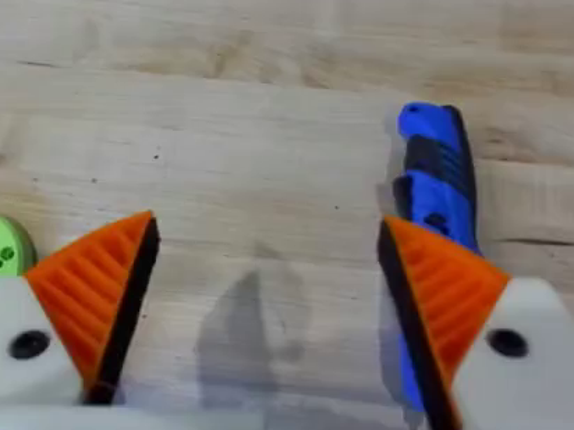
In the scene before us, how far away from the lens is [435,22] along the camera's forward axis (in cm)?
41.7

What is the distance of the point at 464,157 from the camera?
1.140ft

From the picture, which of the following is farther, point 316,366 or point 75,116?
point 75,116

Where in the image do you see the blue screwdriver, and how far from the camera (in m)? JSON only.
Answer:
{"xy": [433, 173], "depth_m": 0.341}

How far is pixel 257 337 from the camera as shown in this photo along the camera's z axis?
0.347m

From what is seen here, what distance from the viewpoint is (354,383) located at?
0.339 metres

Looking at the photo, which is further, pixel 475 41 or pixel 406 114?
pixel 475 41

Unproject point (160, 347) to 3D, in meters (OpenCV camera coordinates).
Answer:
(-0.086, 0.091, 0.344)

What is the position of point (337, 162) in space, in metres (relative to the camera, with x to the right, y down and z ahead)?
(0.037, -0.039, 0.383)

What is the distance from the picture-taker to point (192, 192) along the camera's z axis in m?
0.375

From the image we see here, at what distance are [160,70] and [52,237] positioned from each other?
0.511 ft

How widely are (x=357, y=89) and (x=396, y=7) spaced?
0.268 feet

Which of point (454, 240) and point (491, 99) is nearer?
point (454, 240)

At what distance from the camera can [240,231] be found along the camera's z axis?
0.367 metres

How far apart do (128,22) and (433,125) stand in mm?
259

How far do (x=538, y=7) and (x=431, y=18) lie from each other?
8.5 centimetres

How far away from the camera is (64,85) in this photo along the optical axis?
40.1 centimetres

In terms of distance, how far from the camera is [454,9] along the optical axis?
1.380 ft
